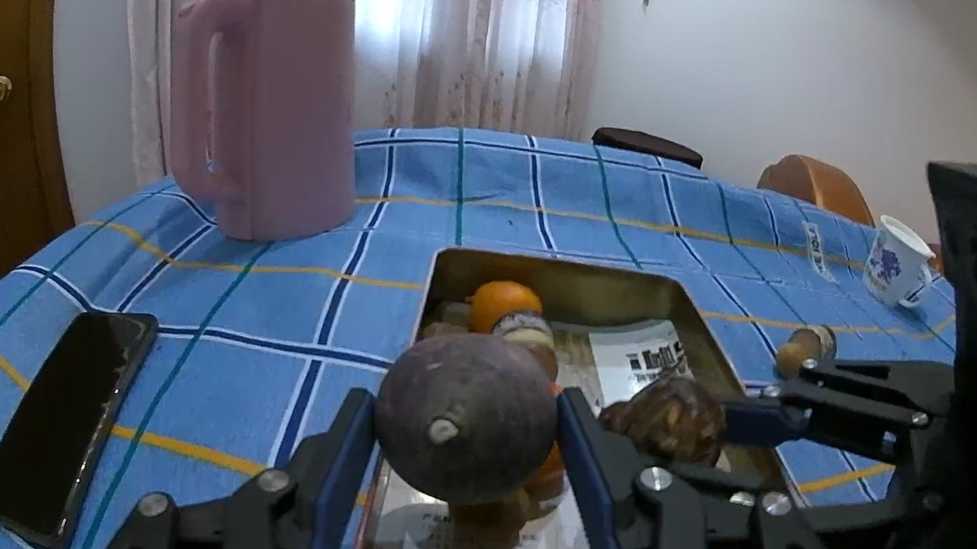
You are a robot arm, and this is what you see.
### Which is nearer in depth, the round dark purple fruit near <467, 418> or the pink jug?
The round dark purple fruit

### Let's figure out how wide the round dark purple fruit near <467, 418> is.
About 4.7 centimeters

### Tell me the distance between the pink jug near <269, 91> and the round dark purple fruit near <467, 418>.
About 29.1 centimeters

